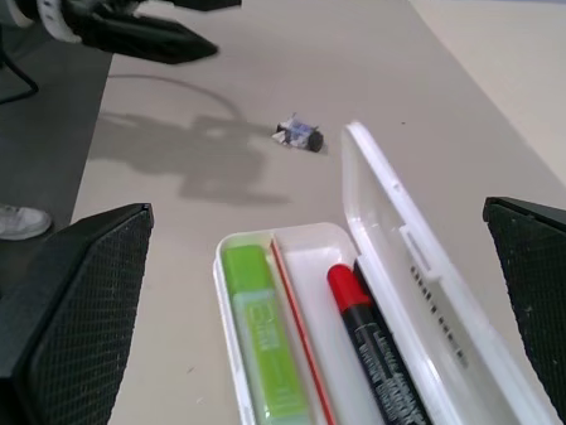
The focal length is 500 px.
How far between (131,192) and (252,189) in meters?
0.089

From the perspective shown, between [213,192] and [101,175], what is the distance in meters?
0.087

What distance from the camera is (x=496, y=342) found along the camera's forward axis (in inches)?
7.02

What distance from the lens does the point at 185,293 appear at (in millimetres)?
308

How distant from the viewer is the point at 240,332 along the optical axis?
276mm

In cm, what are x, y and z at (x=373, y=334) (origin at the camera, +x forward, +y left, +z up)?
(26.9, -4.8, -6.5)

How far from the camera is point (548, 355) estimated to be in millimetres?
82

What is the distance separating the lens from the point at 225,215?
1.174ft

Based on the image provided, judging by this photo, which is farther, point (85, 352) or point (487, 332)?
point (487, 332)

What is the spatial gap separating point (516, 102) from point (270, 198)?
31.1 cm

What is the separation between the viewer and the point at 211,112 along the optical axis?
1.462 ft

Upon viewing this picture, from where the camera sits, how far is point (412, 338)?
26.5 cm

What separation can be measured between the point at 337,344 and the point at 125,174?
20.5cm

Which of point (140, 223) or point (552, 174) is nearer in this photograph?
point (140, 223)

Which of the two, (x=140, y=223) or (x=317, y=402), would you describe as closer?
(x=140, y=223)

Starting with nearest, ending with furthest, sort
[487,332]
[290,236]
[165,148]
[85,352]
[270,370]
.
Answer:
[85,352]
[487,332]
[270,370]
[290,236]
[165,148]

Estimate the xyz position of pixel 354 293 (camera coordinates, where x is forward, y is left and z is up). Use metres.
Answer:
(0.289, -0.041, -0.046)

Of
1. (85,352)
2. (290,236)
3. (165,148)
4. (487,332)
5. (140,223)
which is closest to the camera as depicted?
(85,352)

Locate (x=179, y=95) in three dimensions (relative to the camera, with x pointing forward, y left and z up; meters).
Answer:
(0.461, 0.097, 0.110)

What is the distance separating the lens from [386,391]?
250mm

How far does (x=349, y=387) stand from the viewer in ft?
0.878

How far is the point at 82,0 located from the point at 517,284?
0.304 metres

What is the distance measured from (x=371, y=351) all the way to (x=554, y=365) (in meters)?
0.190
